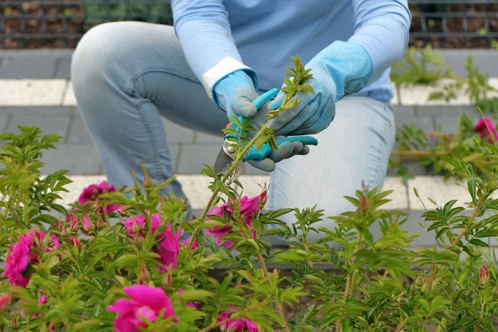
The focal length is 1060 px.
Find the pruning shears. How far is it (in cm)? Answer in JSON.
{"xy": [252, 152], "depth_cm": 172.5}
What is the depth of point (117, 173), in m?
2.20
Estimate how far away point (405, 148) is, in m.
2.61
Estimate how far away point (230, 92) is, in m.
1.78
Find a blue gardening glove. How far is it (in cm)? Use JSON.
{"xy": [326, 87], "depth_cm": 170.5}
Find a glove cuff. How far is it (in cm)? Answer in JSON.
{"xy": [345, 66], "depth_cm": 178.0}
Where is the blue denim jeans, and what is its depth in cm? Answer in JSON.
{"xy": [171, 91], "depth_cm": 212.3}
